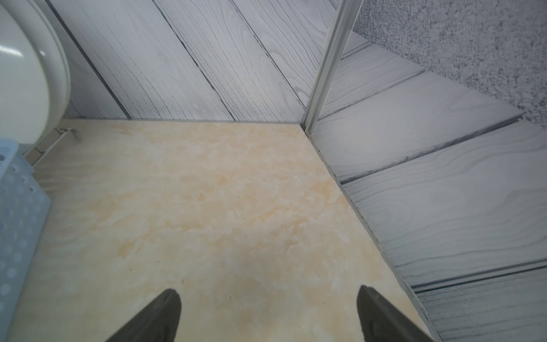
(1) How do the point at (x=271, y=78) and the point at (x=122, y=213) compare, which is closer to the camera?
Solution: the point at (x=122, y=213)
(2) So how far away from us is the point at (x=289, y=69) in this picture?
Solution: Somewhere near 40.8 cm.
(3) If I'm looking through this camera, how far away is the point at (x=459, y=79)?
Solution: Approximately 25.4 cm.
(4) What's the additional depth of the point at (x=199, y=135) compared with the point at (x=94, y=193)?
Solution: The gap is 13.5 cm.
(5) What depth would a depth sensor at the camera report for the point at (x=227, y=244)?
Solution: About 25.9 cm.
(6) What is the distance between the point at (x=94, y=193) and the point at (x=199, y=135), measured point to point?
Solution: Just about 19.6 cm.
